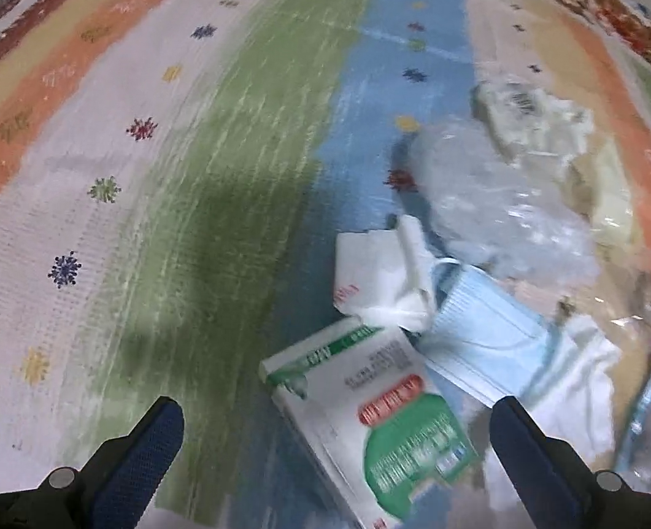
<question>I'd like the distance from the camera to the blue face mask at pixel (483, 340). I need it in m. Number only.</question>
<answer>0.198</answer>
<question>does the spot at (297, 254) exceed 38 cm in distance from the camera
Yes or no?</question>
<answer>No.</answer>
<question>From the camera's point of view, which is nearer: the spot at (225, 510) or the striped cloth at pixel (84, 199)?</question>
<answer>spot at (225, 510)</answer>
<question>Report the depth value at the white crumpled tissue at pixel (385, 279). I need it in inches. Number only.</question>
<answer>7.6</answer>
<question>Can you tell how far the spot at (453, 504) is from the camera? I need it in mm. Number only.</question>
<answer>171</answer>
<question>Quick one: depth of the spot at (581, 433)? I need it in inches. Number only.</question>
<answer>7.5</answer>
